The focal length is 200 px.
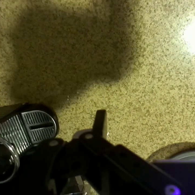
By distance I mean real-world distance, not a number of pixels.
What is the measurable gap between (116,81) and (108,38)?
107 millimetres

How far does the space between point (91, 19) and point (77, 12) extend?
0.119 ft

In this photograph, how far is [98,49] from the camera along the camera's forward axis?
48.9cm

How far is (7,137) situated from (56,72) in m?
0.189

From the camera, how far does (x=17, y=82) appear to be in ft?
1.849

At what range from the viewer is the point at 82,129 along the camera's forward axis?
57.9 centimetres

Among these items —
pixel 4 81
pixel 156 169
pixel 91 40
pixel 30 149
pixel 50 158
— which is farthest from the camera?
pixel 4 81

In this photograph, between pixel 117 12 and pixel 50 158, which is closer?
pixel 50 158

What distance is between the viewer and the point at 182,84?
0.469 m

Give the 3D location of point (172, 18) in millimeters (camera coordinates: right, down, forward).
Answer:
(169, -179, 431)

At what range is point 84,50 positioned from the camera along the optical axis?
1.632 ft

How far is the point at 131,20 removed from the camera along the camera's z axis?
1.483 ft

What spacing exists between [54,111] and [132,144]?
0.761ft

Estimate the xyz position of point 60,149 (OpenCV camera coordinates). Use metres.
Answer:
(-0.019, 0.027, 0.106)

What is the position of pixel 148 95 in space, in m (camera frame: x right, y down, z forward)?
(0.129, -0.006, 0.495)

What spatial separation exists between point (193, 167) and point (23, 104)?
1.717 feet

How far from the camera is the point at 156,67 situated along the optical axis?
471 millimetres

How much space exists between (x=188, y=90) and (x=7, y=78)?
472 millimetres

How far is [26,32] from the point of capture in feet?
1.695

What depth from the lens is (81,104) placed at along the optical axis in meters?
0.543

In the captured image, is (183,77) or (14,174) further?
(183,77)

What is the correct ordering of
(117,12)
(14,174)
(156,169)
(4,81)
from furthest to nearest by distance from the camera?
1. (4,81)
2. (117,12)
3. (14,174)
4. (156,169)

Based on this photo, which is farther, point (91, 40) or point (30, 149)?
point (30, 149)
